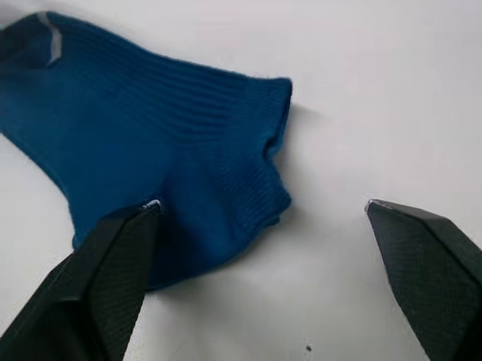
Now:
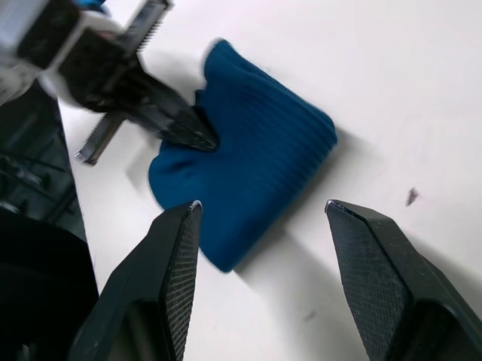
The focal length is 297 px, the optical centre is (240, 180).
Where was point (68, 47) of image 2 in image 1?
out of view
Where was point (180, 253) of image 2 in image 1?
on the gripper
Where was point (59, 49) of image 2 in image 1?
out of view
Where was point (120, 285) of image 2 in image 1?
on the gripper
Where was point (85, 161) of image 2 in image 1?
out of view
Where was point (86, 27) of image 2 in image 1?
out of view
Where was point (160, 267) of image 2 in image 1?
on the gripper
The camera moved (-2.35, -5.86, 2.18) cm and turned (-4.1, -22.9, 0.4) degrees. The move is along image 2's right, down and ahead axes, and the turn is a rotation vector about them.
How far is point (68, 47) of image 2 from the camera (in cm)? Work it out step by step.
Same point in image 1: out of view, so can't triangulate
Depth ≈ 15.6 cm
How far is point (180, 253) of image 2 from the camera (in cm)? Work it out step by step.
Same point in image 1: it moves with the camera, so can't triangulate
Depth ≈ 7.1 cm
